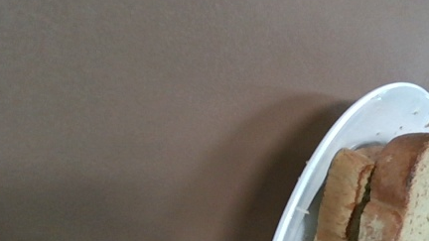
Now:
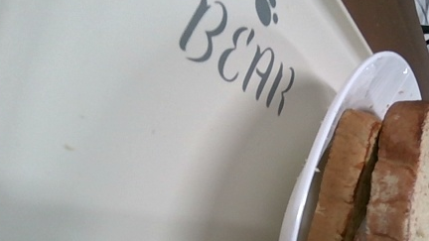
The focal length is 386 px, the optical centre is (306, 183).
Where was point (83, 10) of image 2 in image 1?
out of view
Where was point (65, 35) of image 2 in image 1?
out of view
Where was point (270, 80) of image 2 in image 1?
out of view
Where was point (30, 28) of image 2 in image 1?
out of view
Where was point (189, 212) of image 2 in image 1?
out of view
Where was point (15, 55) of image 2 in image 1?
out of view
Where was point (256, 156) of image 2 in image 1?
out of view
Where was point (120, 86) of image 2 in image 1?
out of view
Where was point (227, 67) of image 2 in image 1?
out of view
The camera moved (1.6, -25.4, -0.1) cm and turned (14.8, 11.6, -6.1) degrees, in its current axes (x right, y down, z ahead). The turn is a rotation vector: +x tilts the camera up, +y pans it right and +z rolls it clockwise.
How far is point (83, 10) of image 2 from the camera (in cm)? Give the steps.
Match in image 1: out of view, so can't triangulate
Estimated depth ≈ 10.6 cm
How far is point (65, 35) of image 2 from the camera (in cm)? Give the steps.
Match in image 1: out of view, so can't triangulate
Estimated depth ≈ 10.2 cm
